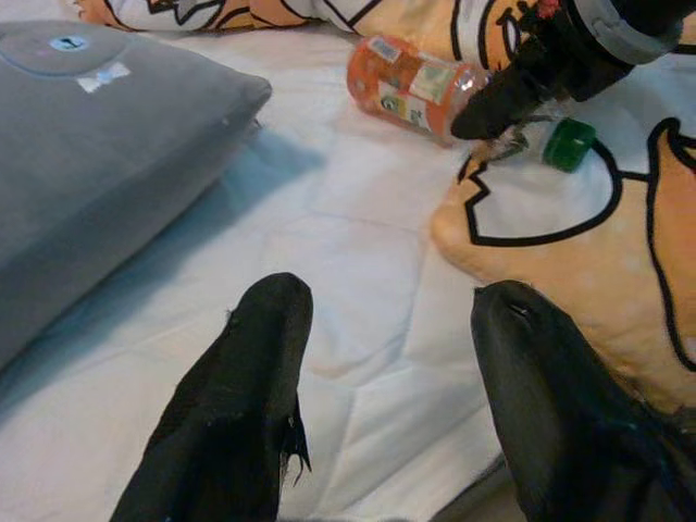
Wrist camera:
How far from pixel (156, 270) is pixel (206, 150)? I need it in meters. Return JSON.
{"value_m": 0.106}
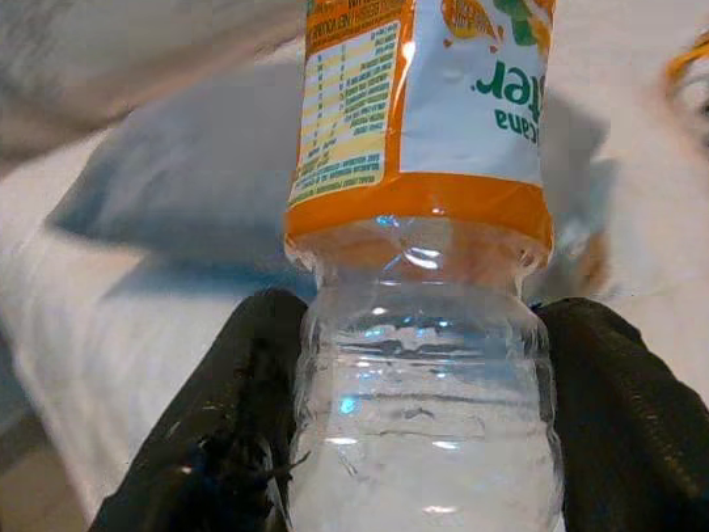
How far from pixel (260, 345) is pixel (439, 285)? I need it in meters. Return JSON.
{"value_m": 0.028}
